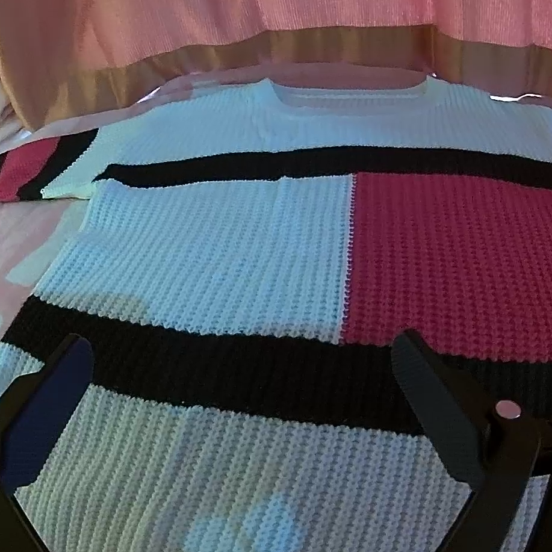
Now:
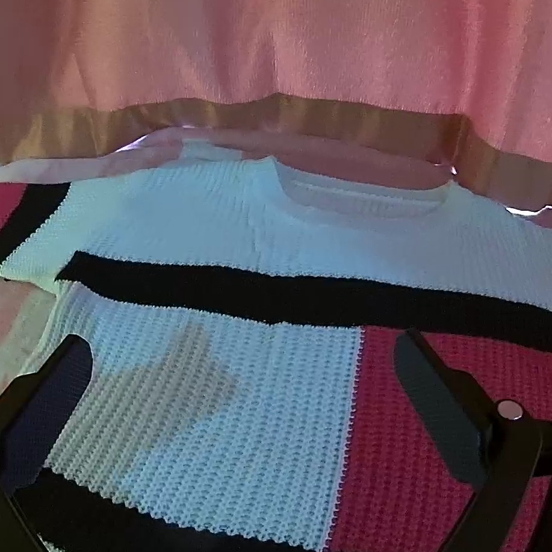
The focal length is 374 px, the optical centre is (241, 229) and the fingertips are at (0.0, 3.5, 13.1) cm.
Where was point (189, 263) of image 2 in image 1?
[205, 155]
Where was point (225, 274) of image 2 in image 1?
[236, 157]
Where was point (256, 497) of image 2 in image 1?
[270, 299]
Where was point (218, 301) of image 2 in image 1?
[230, 173]
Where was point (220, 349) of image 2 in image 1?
[233, 201]
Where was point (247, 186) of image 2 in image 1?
[250, 100]
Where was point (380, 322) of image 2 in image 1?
[371, 170]
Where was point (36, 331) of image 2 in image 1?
[76, 225]
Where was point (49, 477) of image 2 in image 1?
[84, 319]
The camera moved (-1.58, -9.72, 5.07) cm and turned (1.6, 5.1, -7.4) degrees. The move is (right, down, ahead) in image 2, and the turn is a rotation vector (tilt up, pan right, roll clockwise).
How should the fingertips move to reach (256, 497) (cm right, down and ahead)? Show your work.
In image 1: (270, 299)
Lens distortion: too large to triangulate
Estimated depth ≈ 16.3 cm
Right of the camera ≈ 0.8 cm
Down from the camera ≈ 14.5 cm
Offset = (right, down, depth) - fingertips = (0.8, 14.5, 16.3) - (0.0, 3.5, 13.1) = (0.8, 11.0, 3.2) cm
Between the fingers? no
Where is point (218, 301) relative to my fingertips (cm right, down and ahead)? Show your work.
In image 1: (230, 173)
Lens distortion: small
Corrected for the turn = (230, 173) rotated by (-1.6, -5.1, 7.4) degrees = (203, 180)
Disparity in y = 180 - 301 = -121 px
Pixels from centre = 180 - 229 = -49 px
Depth = (focal length * move down - pixels from centre * move ahead) / disparity = (374 * (-9.72) - (-49) * 5.07) / (-121) = (-3635.28 - (-248.43)) / (-121) = -3386.85 / (-121) = 28.0 cm
Right of the camera = (x - centre x) * depth / focal length = (218 - 241) * 28.0 / 374 = -1.7 cm
Down from the camera = (y - centre y) * depth / focal length = (301 - 229) * 28.0 / 374 = 5.4 cm
Offset = (right, down, depth) - fingertips = (-1.7, 5.4, 28.0) - (0.0, 3.5, 13.1) = (-1.7, 1.9, 14.9) cm
Between the fingers? no
